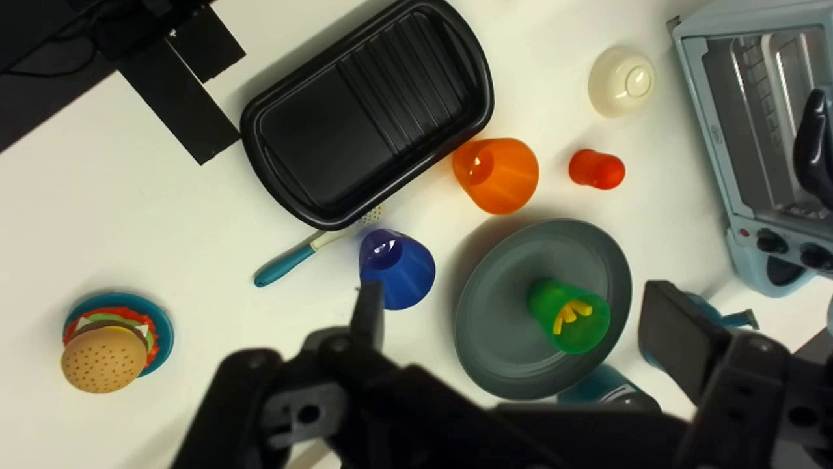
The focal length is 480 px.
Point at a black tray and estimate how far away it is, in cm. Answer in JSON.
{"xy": [366, 116], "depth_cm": 50.5}
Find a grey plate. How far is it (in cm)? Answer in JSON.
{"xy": [562, 251], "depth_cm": 62.8}
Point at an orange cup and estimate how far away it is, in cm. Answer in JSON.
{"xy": [597, 168], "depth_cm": 55.2}
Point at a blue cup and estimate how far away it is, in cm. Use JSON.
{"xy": [394, 259], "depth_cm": 48.5}
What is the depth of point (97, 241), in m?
0.468
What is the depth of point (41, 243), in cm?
45.4
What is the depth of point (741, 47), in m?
0.528
